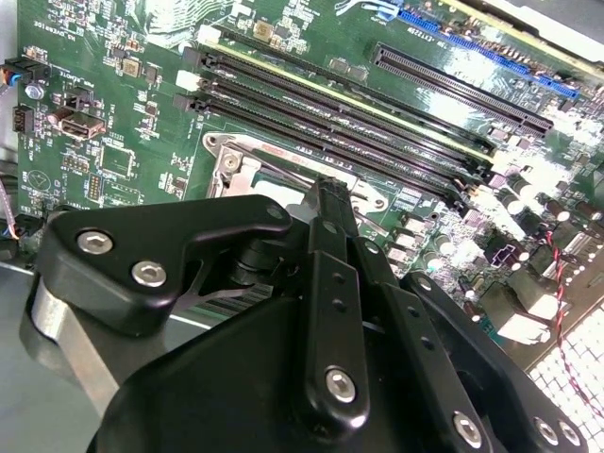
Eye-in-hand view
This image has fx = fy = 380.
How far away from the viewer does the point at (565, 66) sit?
16 cm or so.

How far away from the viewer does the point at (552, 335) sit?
21 cm or so.

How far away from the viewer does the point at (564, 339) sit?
20 cm or so.

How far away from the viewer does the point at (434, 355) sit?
8 cm or so.

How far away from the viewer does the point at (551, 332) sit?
21 cm or so.

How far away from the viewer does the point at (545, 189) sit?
20 cm or so.

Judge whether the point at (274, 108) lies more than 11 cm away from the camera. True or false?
true

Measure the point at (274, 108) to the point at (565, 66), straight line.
Around 13 cm, point to point.

